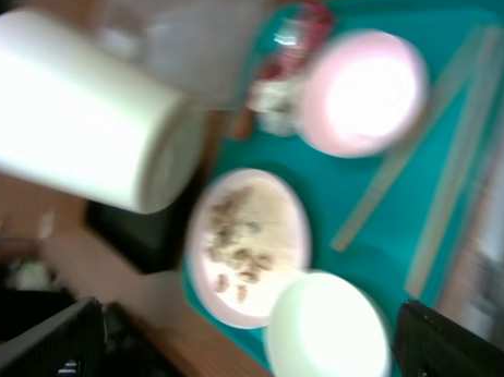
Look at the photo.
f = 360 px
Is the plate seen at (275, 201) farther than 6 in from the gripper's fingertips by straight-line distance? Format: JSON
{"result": true}
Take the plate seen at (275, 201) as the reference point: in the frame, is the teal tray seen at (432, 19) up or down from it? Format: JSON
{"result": "up"}
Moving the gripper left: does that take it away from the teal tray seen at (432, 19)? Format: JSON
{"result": true}
